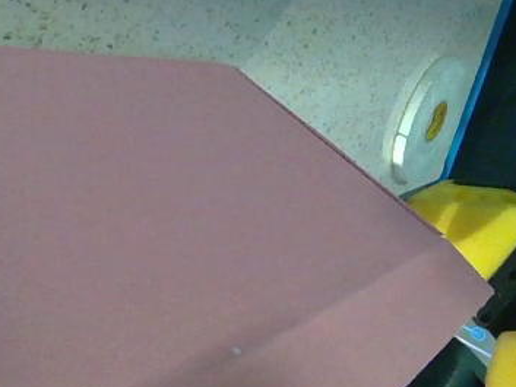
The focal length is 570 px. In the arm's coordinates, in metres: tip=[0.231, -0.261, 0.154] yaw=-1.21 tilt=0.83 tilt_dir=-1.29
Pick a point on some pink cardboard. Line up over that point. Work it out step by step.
Pink cardboard: pixel (162, 295)
Where the gripper would land: (54, 245)
Offset right in the picture ≈ 0.013 m
Offset up in the picture ≈ -0.011 m
Picture right, in the arm's axes = (cos(yaw), sin(yaw)) = (cos(-1.21), sin(-1.21)) = (0.353, -0.936)
Picture up, in the arm's axes = (-sin(yaw), cos(yaw)) = (0.936, 0.353)
Move = offset right × picture right + offset up × picture up = 0.013 × (0.353, -0.936) + (-0.011) × (0.936, 0.353) = (-0.006, -0.016) m
Target = tip + move = (0.231, -0.261) + (-0.006, -0.016) = (0.225, -0.277) m
Distance to move = √((-0.006)² + (-0.016)²) = 0.017 m
Already lined up (within 0.02 m)? 0.017 < 0.02, so yes
